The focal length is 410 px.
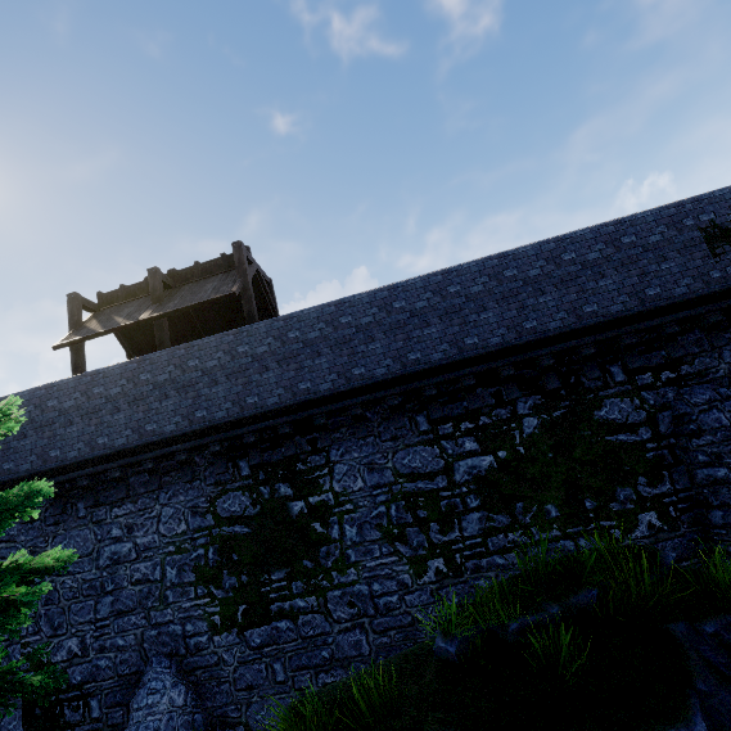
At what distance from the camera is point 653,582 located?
655 centimetres

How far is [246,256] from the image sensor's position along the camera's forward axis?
13299mm

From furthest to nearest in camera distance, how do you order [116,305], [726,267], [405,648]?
[116,305] > [726,267] > [405,648]

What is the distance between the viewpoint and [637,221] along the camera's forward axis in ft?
35.9

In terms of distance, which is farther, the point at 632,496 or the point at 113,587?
the point at 113,587

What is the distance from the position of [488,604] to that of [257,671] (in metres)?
7.05

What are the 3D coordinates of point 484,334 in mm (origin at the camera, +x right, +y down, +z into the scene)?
(3051, -784, 10704)

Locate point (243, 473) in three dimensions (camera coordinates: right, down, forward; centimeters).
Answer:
(-336, 297, 1110)

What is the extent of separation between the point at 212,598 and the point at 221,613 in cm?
44

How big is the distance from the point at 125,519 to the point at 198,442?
3.11 meters

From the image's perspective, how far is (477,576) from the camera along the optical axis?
9.87 m

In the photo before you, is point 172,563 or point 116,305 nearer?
point 172,563

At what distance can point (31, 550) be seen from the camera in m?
11.3

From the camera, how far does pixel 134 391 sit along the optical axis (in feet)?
37.7

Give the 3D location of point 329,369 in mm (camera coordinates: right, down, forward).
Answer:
(-974, 109, 10976)

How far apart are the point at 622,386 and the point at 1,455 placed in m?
17.2

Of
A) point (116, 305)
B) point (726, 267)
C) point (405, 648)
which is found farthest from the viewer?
point (116, 305)

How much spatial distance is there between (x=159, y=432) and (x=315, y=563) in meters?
5.50

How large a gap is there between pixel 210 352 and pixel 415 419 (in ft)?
19.8

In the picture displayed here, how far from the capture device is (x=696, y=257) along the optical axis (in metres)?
10.5

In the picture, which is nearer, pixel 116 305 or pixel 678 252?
pixel 678 252

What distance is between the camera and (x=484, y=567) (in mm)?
9900

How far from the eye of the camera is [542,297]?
10.8 meters
